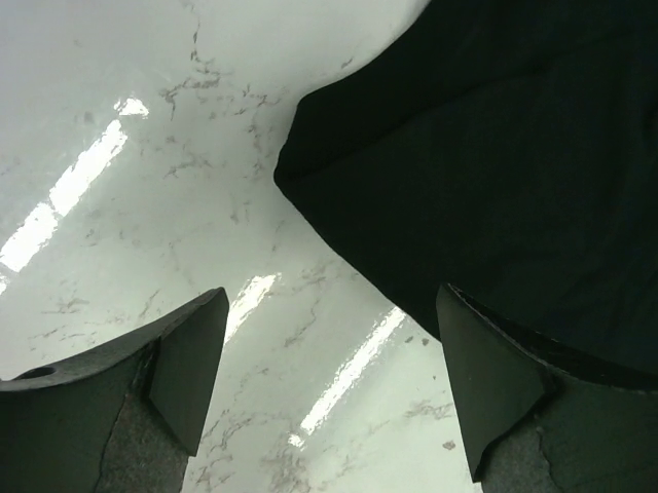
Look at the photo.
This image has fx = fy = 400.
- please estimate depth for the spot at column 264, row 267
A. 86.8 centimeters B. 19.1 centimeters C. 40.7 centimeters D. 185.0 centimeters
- B
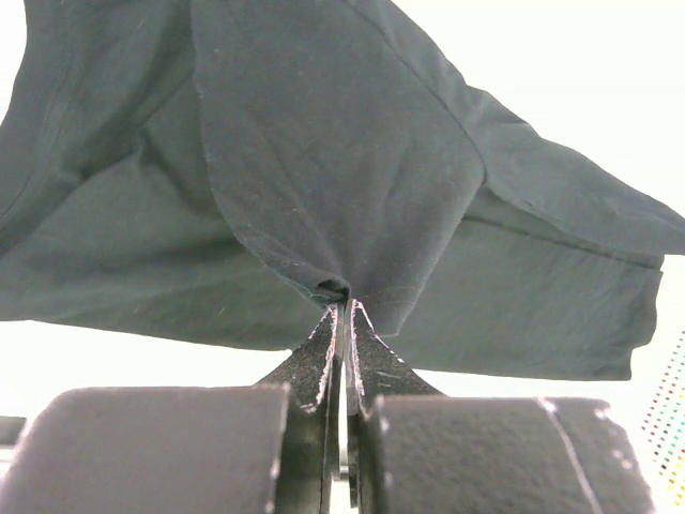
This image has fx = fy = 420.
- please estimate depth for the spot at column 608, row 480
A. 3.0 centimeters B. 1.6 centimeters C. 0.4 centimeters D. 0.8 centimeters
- A
